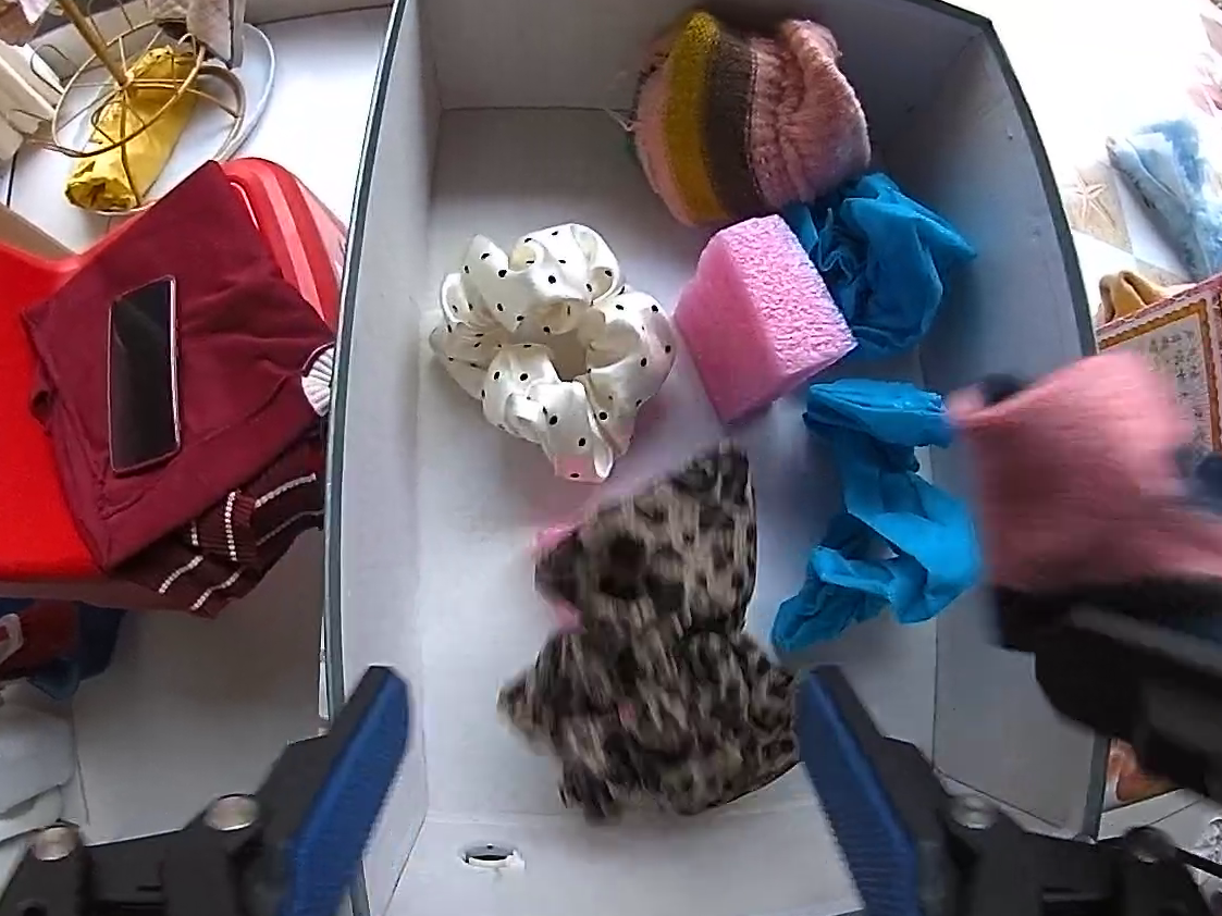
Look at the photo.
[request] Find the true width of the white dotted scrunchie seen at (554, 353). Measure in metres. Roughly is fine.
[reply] 0.07 m.
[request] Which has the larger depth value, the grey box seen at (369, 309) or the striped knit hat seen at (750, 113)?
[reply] The striped knit hat.
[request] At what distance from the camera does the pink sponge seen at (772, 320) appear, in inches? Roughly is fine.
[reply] 7 in.
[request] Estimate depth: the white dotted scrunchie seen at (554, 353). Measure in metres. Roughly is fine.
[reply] 0.20 m.
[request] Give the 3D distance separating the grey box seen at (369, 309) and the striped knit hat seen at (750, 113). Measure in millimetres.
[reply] 139 mm.
